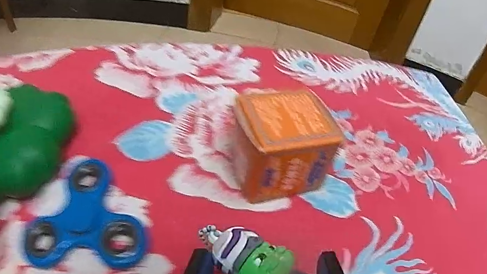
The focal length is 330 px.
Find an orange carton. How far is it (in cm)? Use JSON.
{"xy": [288, 137], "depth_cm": 15.8}
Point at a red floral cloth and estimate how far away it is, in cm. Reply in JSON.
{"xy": [418, 213], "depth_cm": 20.2}
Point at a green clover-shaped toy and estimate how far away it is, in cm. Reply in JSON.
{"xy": [12, 137], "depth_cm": 14.8}
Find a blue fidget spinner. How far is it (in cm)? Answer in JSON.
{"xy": [83, 225], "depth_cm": 14.4}
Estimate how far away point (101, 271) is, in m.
0.141
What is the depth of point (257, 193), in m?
0.176
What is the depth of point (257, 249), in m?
0.116
